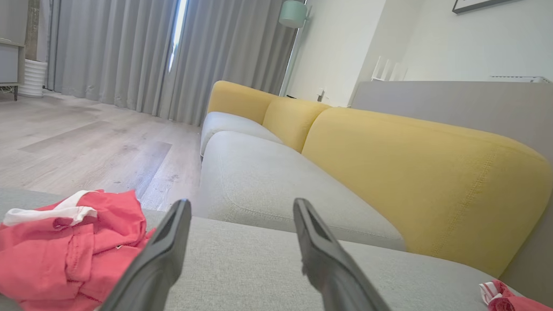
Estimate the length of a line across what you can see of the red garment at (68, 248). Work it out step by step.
True size ≈ 16.0 cm
Edge pixels: (11, 297), (134, 194)
Size in pixels = √((134 - 11)² + (297 - 194)²) = 160 px
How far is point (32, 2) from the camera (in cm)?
239.3
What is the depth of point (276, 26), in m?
3.319
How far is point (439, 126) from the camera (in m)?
0.835
